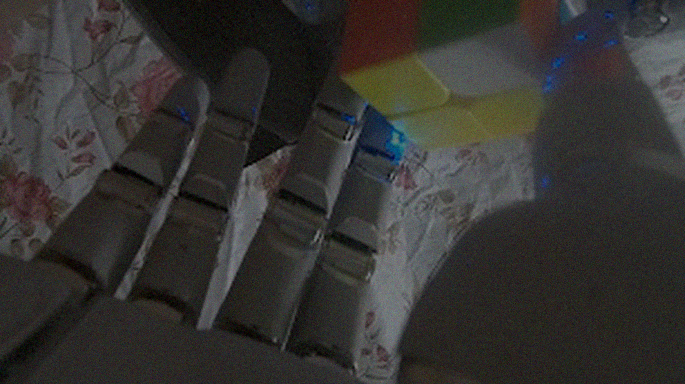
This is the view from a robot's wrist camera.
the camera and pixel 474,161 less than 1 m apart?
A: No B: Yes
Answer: B
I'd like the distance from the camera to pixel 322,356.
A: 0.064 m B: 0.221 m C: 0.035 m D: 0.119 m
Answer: D
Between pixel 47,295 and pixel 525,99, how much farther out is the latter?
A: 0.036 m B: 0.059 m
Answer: B
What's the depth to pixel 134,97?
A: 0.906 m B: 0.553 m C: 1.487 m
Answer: B
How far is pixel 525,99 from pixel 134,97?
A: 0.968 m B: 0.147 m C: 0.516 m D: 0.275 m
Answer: C
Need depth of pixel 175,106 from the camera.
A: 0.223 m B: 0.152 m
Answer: B
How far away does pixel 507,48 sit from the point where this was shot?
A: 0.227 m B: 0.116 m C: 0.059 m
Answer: B
